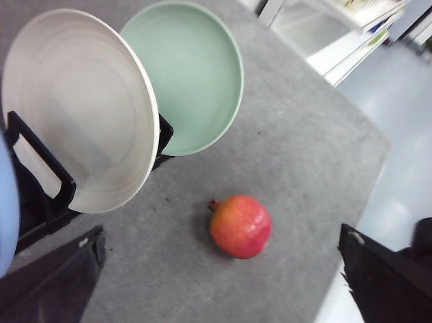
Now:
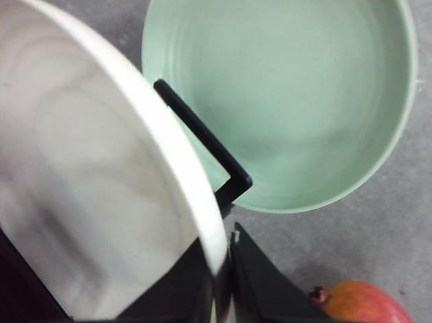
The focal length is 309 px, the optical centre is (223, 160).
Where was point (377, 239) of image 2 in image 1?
[254, 191]
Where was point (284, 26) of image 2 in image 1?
[189, 54]
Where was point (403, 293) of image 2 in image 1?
[271, 221]
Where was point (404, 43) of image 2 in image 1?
[238, 57]
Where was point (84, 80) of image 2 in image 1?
[95, 52]
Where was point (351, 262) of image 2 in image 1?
hidden
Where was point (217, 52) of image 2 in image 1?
[154, 68]
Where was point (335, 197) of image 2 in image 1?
[218, 137]
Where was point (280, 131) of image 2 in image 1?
[190, 109]
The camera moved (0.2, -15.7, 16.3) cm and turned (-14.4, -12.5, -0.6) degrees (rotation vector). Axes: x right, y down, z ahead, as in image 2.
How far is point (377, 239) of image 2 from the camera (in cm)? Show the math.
Same point in image 1: (254, 191)
Lens distortion: small
Corrected for the turn = (254, 191) rotated by (14.4, 12.5, 0.6) degrees = (326, 113)
Shift in y = 113 − 239 = -126 px
Pixels from centre = 113 − 160 = -47 px
Depth = (focal length × move down − pixels from centre × move ahead) / shift = (309 × (-15.7) − (-47) × 16.3) / (-126) = (-4851.3 − (-766.1)) / (-126) = -4085.2 / (-126) = 32.4 cm
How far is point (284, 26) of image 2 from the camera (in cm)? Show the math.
Same point in image 1: (189, 54)
Lens distortion: small
Corrected for the turn = (189, 54) rotated by (14.4, 12.5, 0.6) degrees = (259, -44)
Shift in y = -44 − 26 = -70 px
Pixels from centre = -44 − 160 = -204 px
Depth = (focal length × move down − pixels from centre × move ahead) / shift = (309 × (-15.7) − (-204) × 16.3) / (-70) = (-4851.3 − (-3325.2)) / (-70) = -1526.1 / (-70) = 21.8 cm
